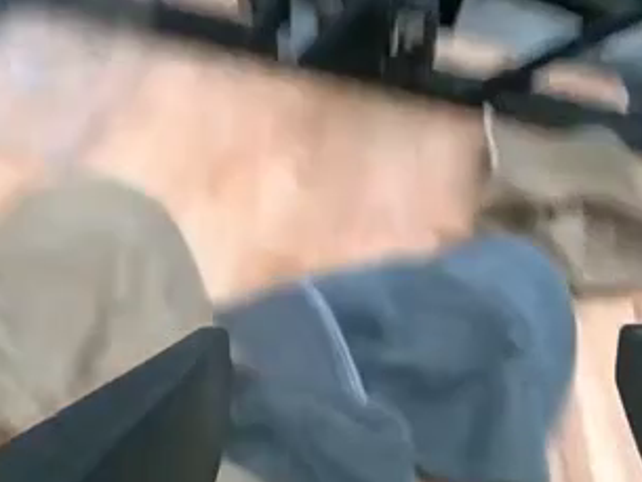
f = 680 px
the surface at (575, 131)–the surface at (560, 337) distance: 35.8 cm
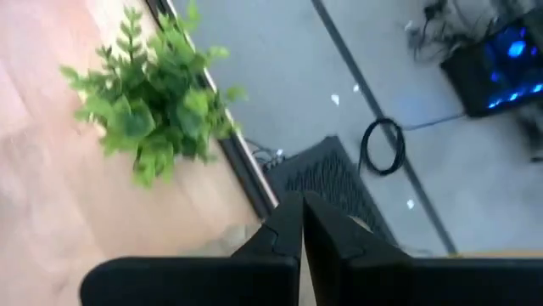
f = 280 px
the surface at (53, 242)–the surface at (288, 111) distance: 119.4 cm
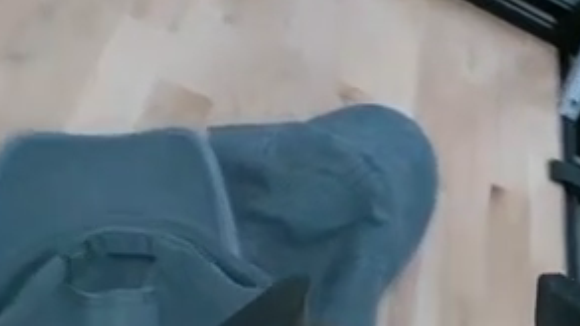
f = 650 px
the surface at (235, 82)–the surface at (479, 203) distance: 25.9 cm
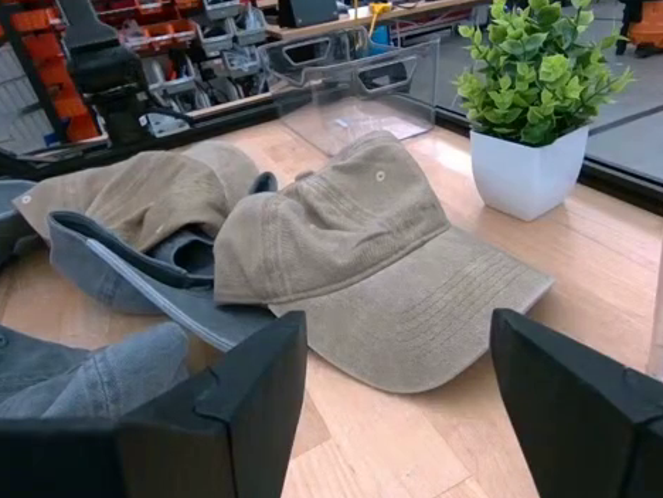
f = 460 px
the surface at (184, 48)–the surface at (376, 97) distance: 200.0 cm
